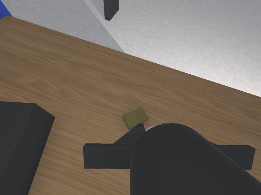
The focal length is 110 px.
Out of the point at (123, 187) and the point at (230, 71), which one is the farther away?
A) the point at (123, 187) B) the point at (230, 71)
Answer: B)
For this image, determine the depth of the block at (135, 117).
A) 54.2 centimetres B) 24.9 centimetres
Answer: B)
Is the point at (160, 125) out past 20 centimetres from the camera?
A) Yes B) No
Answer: B)
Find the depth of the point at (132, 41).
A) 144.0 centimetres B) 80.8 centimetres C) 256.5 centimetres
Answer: A)
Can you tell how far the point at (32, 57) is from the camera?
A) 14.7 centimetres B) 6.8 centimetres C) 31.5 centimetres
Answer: C)
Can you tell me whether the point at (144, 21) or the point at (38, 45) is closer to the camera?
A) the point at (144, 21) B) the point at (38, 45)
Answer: B)
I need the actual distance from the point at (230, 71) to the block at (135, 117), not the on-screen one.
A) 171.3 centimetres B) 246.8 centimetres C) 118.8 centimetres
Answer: A)
